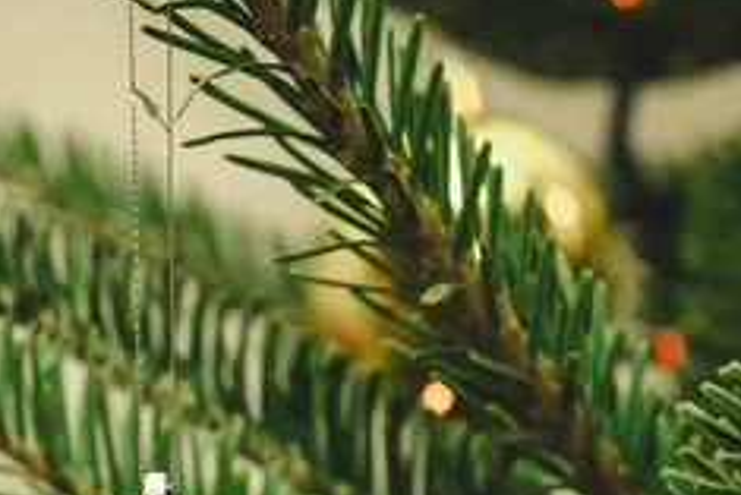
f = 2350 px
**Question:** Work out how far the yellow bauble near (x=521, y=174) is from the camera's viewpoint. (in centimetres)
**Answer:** About 47.2 cm.

